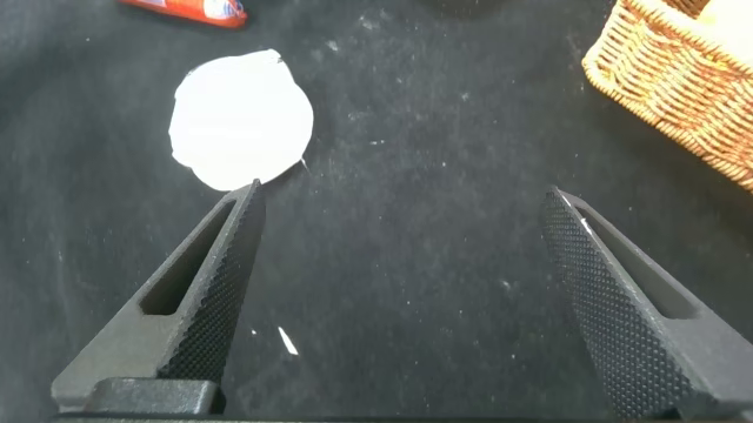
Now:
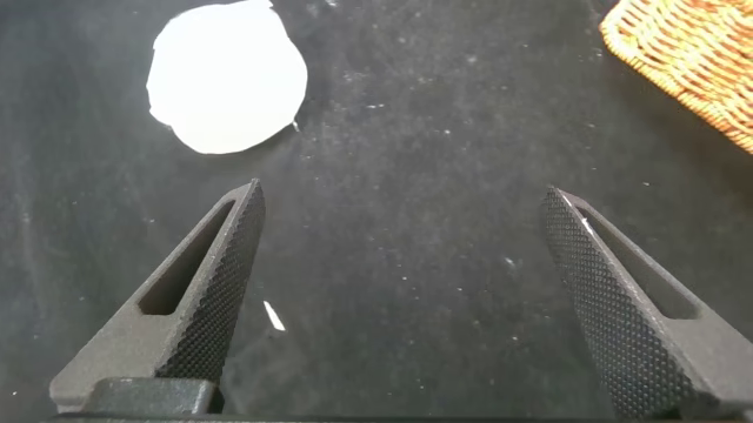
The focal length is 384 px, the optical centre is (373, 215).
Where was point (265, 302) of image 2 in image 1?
[279, 328]
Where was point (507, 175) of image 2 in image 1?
[501, 203]
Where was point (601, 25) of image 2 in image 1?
[583, 61]
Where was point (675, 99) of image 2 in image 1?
[654, 127]
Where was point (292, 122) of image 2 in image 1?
[300, 160]
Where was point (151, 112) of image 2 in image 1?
[173, 155]
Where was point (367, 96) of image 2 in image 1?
[369, 134]
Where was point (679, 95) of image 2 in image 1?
[657, 124]
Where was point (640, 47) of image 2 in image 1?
[618, 81]
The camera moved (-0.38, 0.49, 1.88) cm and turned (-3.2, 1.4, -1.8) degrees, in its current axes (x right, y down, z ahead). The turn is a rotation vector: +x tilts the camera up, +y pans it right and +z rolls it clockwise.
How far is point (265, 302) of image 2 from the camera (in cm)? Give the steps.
Same point in image 1: (279, 328)
Lens distortion: small
Corrected for the turn = (279, 328) rotated by (3.2, -1.4, 1.8) degrees = (267, 303)
Parallax in x = 267 - 265 = 2 px, too small to triangulate
Depth ≈ 22.7 cm
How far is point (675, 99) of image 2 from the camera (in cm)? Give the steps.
Same point in image 1: (654, 127)
Lens distortion: small
Corrected for the turn = (654, 127) rotated by (3.2, -1.4, 1.8) degrees = (646, 115)
Parallax in x = 646 - 675 = -29 px
Pixels from centre = 646 - 373 = 273 px
Depth = (focal length × move right - pixels from centre × move ahead) / parallax = (384 × (-0.38) - 273 × 1.88) / (-29) = (-145.92 - 513.24) / (-29) = -659.16 / (-29) = 22.7 cm
